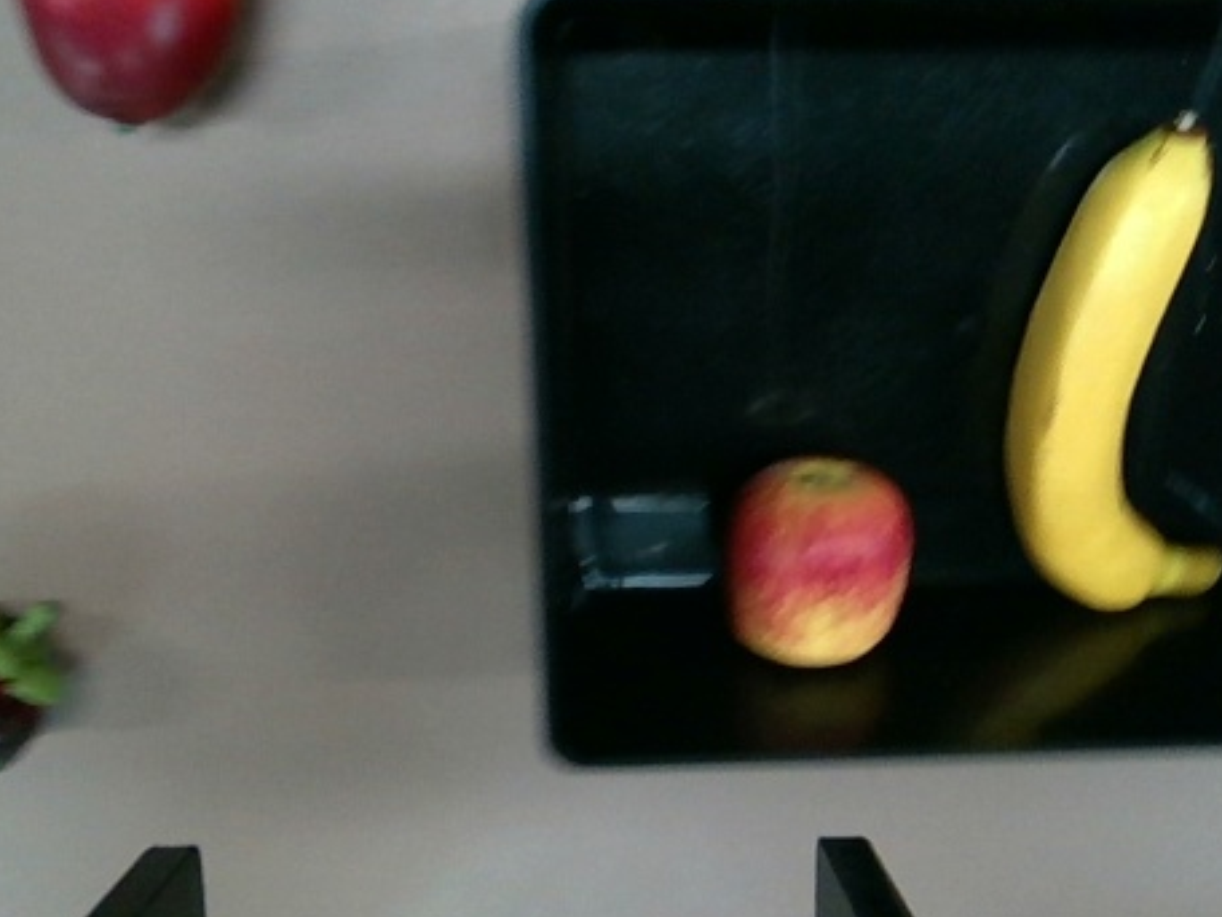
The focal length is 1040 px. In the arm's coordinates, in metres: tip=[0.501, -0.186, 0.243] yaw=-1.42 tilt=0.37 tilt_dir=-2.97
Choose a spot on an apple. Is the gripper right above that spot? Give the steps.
Apple: at (821, 529)
Going straight down, the gripper lands at: (539, 434)
Offset right in the picture: about 0.095 m
Offset up in the picture: about -0.051 m
Picture right, in the arm's axes = (cos(yaw), sin(yaw)) = (cos(-1.42), sin(-1.42)) = (0.150, -0.989)
Picture up, in the arm's axes = (-sin(yaw), cos(yaw)) = (0.989, 0.150)
Move = offset right * picture right + offset up * picture up = 0.095 * (0.150, -0.989) + (-0.051) * (0.989, 0.150) = (-0.036, -0.102) m
Target = tip + move = (0.501, -0.186) + (-0.036, -0.102) = (0.465, -0.288) m
Distance to move = sqrt((-0.036)^2 + (-0.102)^2) = 0.108 m
Lined up (within 0.02 m)? 0.108 >= 0.02, so no
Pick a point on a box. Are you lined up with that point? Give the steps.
Box: at (802, 186)
Going straight down, the gripper lands at: (539, 434)
Offset right in the picture: about 0.093 m
Offset up in the picture: about 0.057 m
Picture right, in the arm's axes = (cos(yaw), sin(yaw)) = (cos(-1.42), sin(-1.42)) = (0.150, -0.989)
Picture up, in the arm's axes = (-sin(yaw), cos(yaw)) = (0.989, 0.150)
Move = offset right * picture right + offset up * picture up = 0.093 * (0.150, -0.989) + 0.057 * (0.989, 0.150) = (0.070, -0.083) m
Target = tip + move = (0.501, -0.186) + (0.070, -0.083) = (0.571, -0.269) m
Distance to move = sqrt(0.070^2 + (-0.083)^2) = 0.109 m
Lined up (within 0.02 m)? 0.109 >= 0.02, so no
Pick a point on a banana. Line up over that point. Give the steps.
Banana: at (1094, 548)
Going straight down, the gripper lands at: (539, 434)
Offset right in the picture: about 0.207 m
Offset up in the picture: about -0.074 m
Picture right, in the arm's axes = (cos(yaw), sin(yaw)) = (cos(-1.42), sin(-1.42)) = (0.150, -0.989)
Picture up, in the arm's axes = (-sin(yaw), cos(yaw)) = (0.989, 0.150)
Move = offset right * picture right + offset up * picture up = 0.207 * (0.150, -0.989) + (-0.074) * (0.989, 0.150) = (-0.042, -0.216) m
Target = tip + move = (0.501, -0.186) + (-0.042, -0.216) = (0.459, -0.402) m
Distance to move = sqrt((-0.042)^2 + (-0.216)^2) = 0.220 m
Already lined up (within 0.02 m)? 0.220 >= 0.02, so no
